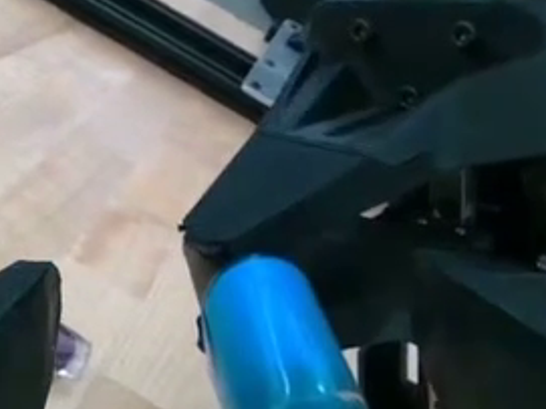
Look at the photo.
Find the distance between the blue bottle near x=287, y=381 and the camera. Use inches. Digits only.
3.3
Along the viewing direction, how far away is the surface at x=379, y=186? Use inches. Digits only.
4.8
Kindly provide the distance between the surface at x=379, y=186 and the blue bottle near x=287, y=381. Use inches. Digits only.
1.9
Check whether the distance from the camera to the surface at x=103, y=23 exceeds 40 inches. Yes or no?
No.
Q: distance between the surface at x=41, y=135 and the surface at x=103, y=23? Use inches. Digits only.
6.3
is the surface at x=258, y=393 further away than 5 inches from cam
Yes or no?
No.
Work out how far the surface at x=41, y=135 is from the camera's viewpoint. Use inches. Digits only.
15.3
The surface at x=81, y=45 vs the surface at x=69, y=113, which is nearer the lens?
surface at x=69, y=113
